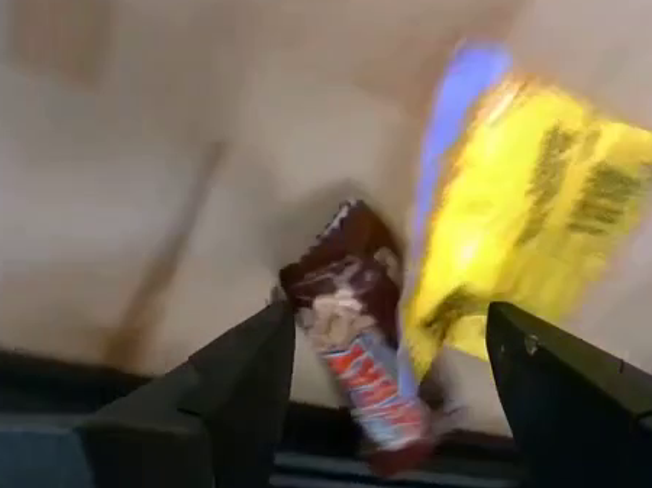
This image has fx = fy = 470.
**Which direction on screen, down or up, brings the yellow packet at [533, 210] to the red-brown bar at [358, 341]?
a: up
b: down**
b

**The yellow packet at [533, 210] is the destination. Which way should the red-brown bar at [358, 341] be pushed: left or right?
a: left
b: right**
b

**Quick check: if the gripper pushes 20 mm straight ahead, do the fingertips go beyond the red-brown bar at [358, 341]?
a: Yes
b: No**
a

